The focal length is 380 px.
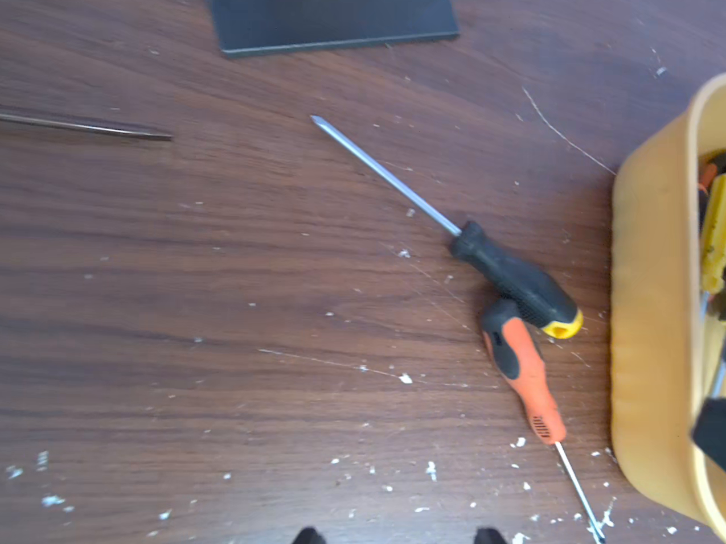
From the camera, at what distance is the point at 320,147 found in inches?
8.89

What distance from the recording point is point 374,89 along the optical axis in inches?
9.44

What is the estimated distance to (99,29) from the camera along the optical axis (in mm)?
215

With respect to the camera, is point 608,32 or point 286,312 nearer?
point 286,312

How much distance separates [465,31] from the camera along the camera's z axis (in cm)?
26.2

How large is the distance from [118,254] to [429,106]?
18.7 centimetres

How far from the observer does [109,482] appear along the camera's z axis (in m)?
0.17

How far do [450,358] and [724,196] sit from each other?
19.9 centimetres

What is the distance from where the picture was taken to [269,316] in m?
0.20

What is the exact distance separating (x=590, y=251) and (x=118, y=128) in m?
0.28

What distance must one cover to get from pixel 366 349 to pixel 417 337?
3.1 cm

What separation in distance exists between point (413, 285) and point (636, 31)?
0.876 feet

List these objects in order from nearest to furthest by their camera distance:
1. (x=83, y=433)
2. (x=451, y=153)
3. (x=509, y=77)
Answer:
(x=83, y=433) → (x=451, y=153) → (x=509, y=77)

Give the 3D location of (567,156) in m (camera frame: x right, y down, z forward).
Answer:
(0.141, -0.073, 0.261)

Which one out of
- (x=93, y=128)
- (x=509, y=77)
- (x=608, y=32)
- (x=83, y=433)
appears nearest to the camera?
(x=83, y=433)

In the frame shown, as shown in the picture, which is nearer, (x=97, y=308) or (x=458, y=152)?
(x=97, y=308)

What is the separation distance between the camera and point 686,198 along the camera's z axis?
0.614 feet

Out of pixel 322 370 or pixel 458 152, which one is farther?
pixel 458 152

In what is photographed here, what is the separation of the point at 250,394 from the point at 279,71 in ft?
0.54

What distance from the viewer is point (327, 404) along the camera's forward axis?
0.20m

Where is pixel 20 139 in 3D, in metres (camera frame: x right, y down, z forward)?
(-0.155, -0.055, 0.197)

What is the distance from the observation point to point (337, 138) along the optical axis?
0.23 metres

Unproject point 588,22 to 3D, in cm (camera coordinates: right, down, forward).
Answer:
(16.7, -16.9, 28.8)
